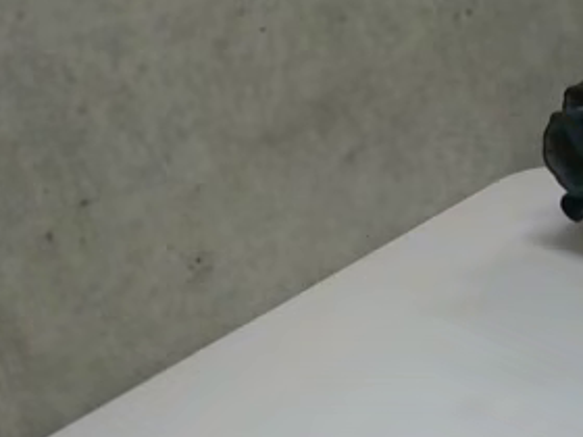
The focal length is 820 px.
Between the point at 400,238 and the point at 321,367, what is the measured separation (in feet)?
0.972

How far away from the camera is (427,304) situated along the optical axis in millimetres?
693

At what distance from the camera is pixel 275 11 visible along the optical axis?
82.8 centimetres

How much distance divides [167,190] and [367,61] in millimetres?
267

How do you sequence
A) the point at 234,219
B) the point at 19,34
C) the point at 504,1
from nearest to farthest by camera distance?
the point at 19,34, the point at 234,219, the point at 504,1

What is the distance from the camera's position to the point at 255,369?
0.699 m

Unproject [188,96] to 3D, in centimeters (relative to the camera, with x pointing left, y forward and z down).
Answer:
(9.4, 78.4, -11.5)

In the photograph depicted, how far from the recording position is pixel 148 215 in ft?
2.523

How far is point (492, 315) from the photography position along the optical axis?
0.624 metres

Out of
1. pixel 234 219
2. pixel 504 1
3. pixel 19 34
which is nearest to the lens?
pixel 19 34

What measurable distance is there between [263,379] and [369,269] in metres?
0.216

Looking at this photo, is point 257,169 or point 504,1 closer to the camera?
point 257,169

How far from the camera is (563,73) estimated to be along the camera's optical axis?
3.487ft

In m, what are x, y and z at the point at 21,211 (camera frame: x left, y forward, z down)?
(0.216, 0.714, -0.008)

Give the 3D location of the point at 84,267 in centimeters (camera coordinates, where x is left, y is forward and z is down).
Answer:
(17.3, 74.2, 4.0)

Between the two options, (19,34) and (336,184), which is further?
(336,184)

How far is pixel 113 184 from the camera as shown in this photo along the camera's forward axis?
0.751 meters

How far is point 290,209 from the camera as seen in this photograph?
33.26 inches

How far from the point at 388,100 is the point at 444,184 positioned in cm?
12.5

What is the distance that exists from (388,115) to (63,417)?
0.440 meters

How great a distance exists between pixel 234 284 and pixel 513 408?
0.383 metres

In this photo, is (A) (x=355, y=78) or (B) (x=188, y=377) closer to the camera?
(B) (x=188, y=377)

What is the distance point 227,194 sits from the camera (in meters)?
0.808
